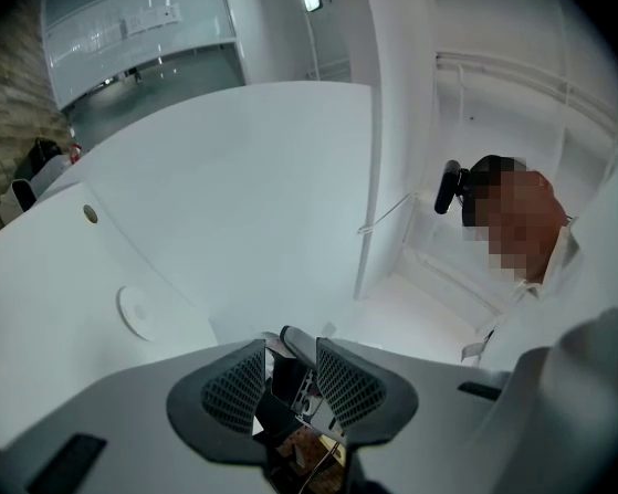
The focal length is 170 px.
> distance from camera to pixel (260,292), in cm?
101.1 cm.
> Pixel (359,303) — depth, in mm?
It's roughly 2393 mm from the lens.
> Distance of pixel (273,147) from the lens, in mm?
About 643 mm.
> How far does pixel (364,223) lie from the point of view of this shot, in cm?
It's about 145.1 cm away.
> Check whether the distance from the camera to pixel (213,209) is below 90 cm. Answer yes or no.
Yes.
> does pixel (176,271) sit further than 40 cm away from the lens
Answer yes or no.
Yes.
